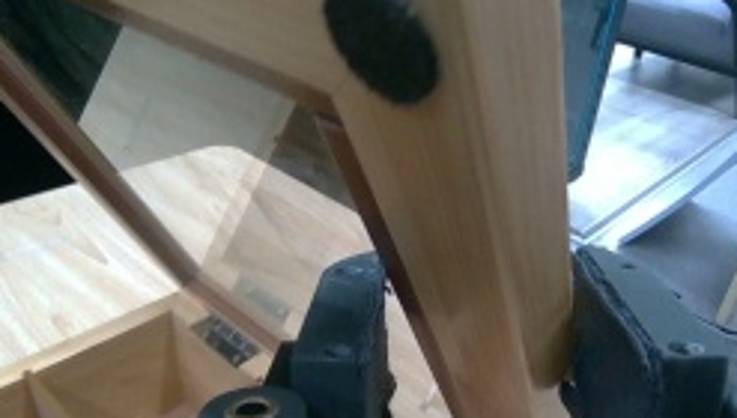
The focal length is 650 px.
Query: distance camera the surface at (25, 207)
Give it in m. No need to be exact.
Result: Roughly 0.55 metres.
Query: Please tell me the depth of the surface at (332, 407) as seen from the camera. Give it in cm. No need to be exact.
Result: I'd say 7 centimetres.
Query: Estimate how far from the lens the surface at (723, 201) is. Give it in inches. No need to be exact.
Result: It's roughly 83 inches from the lens.
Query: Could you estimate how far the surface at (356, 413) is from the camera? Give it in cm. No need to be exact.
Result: The depth is 7 centimetres.
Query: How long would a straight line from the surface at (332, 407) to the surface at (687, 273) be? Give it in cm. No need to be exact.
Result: Approximately 188 centimetres.
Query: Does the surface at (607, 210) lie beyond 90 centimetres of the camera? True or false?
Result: true
